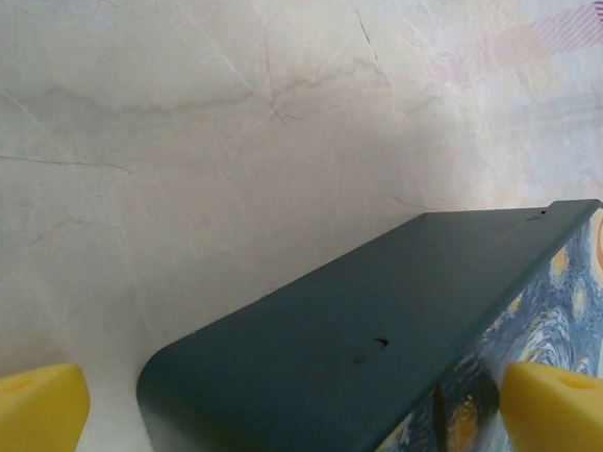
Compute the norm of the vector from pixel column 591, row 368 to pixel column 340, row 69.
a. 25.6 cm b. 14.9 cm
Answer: b. 14.9 cm
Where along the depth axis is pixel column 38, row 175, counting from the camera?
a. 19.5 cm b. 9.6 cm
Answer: b. 9.6 cm
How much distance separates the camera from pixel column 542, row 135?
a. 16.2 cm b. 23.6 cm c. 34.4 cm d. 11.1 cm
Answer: c. 34.4 cm
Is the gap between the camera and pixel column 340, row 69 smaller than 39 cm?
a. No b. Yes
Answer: b. Yes
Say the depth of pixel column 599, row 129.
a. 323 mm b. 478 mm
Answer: b. 478 mm
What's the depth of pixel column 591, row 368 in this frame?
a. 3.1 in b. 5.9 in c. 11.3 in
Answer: b. 5.9 in
